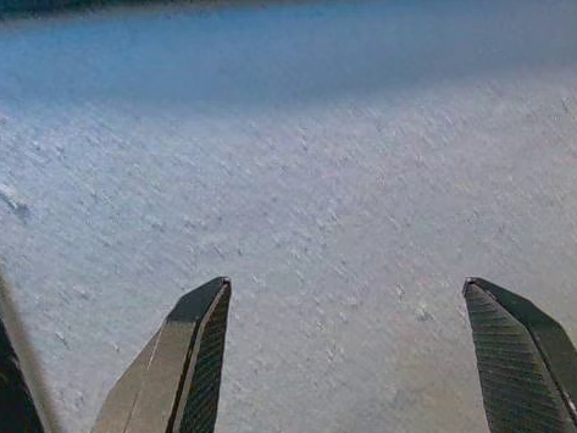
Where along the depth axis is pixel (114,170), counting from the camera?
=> From the viewpoint of this photo, pixel (114,170) is 8.2 inches away.
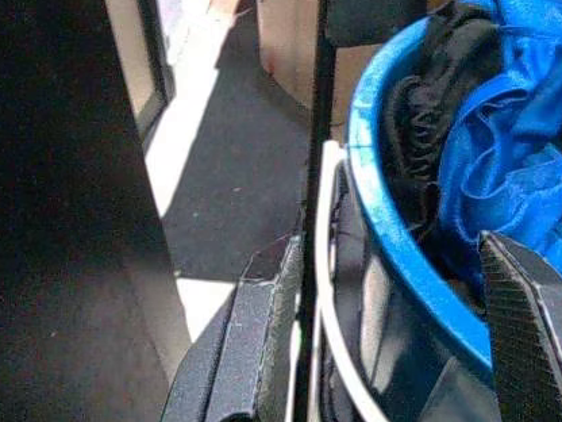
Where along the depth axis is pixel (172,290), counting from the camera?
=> From the viewpoint of this photo, pixel (172,290) is 25.8 inches away.
